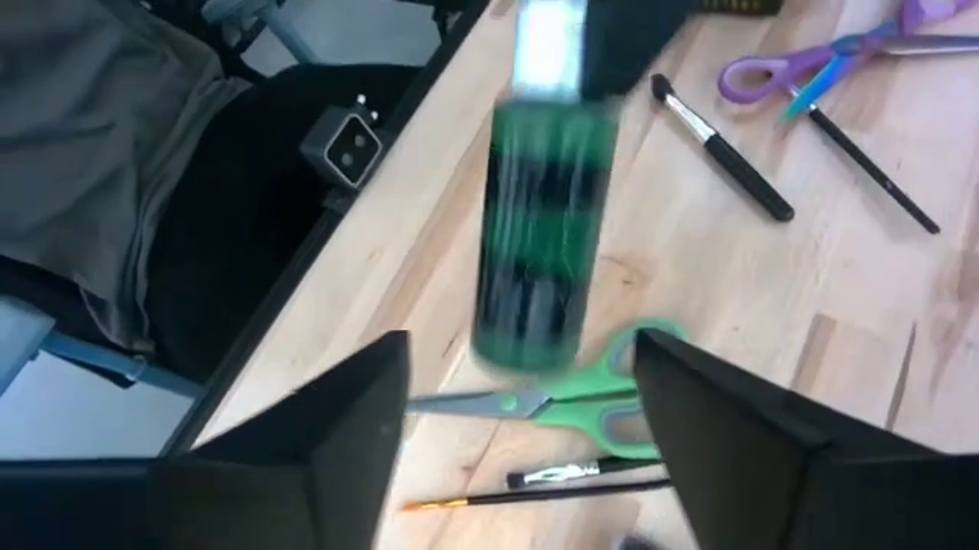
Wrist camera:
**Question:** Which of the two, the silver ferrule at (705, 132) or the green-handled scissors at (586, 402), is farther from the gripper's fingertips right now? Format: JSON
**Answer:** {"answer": "silver ferrule"}

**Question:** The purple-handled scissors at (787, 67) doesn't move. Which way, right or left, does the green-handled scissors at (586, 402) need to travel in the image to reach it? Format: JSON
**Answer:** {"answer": "right"}

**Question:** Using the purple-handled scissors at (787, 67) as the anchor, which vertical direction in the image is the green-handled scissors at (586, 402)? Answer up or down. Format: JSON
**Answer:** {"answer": "down"}

